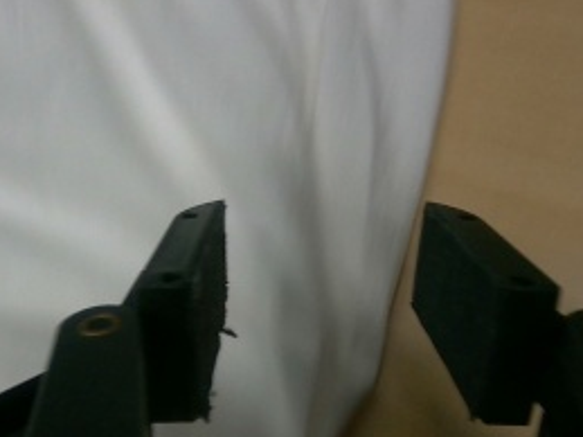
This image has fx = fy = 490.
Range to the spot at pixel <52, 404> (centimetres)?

5.5 cm

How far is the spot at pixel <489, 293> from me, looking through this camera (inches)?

2.9 in

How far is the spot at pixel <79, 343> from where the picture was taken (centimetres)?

6.5 cm

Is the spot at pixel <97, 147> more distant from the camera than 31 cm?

no

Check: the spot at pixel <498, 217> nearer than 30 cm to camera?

yes

